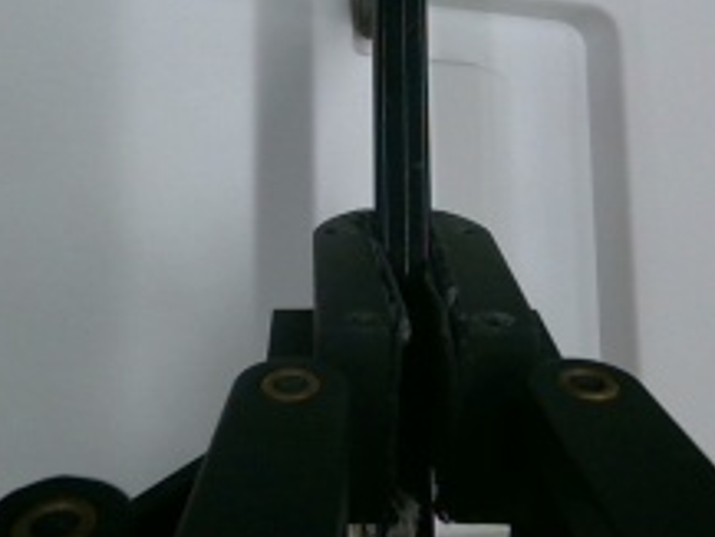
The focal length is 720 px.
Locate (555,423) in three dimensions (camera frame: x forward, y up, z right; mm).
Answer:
(68, -14, 18)

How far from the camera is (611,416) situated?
69 millimetres

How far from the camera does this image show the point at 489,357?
0.257 ft

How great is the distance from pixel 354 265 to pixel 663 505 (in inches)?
1.86

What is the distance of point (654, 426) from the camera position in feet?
0.223

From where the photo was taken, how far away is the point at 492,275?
0.090m

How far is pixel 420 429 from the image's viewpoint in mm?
91

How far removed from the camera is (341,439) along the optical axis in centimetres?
6.5

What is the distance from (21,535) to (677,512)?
0.051 meters

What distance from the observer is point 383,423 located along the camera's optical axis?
8.1 centimetres

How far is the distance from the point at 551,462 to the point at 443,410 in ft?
0.057

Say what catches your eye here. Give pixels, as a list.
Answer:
- thin handle [400, 54]

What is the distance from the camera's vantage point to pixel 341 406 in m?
0.070

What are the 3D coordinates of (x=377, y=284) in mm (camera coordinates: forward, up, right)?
(88, -2, 2)
